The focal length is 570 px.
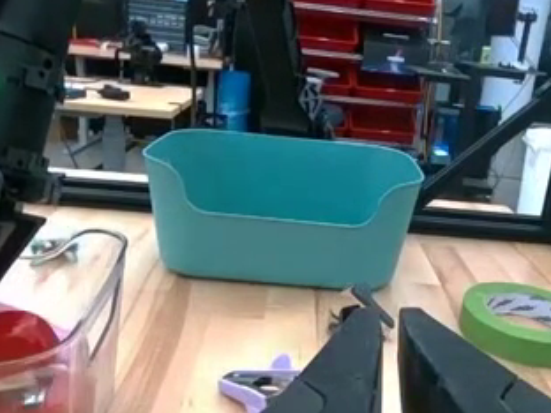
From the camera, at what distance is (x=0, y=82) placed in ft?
0.940

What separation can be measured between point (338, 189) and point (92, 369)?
374mm

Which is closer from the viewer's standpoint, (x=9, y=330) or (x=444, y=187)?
(x=9, y=330)

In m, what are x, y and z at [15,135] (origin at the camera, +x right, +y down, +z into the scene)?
(-0.125, -0.034, 0.295)

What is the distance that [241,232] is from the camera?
0.553 m

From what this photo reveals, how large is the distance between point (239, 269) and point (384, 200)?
0.159 metres

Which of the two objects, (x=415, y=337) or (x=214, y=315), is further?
(x=214, y=315)

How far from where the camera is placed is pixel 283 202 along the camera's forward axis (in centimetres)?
69.6

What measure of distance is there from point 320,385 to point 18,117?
26.4 cm

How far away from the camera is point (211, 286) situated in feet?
1.857

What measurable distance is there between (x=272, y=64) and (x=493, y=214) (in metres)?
0.375

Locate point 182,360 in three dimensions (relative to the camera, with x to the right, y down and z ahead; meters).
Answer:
(-0.070, 0.118, 0.440)

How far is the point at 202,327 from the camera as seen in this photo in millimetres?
490

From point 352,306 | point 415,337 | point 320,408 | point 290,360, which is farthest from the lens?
point 352,306

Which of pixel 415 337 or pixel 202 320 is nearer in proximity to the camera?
pixel 415 337

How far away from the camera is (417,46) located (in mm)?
2983

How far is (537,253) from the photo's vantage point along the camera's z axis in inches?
28.09

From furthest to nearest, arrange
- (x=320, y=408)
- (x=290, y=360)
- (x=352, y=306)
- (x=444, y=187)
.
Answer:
(x=444, y=187) > (x=352, y=306) > (x=290, y=360) > (x=320, y=408)

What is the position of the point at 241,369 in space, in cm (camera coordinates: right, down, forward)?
(-2.5, 12.3, 43.1)

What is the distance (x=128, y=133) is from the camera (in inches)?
96.63

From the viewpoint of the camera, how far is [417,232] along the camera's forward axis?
0.759 metres

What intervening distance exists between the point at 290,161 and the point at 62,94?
1.270 feet

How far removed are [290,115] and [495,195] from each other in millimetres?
364
